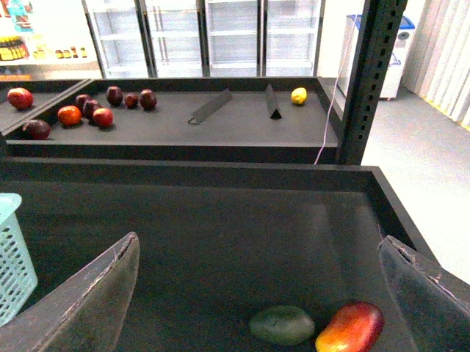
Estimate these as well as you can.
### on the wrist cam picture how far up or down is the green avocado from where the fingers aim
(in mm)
346 mm down

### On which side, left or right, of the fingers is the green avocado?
Right

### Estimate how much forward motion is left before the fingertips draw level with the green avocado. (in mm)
196 mm

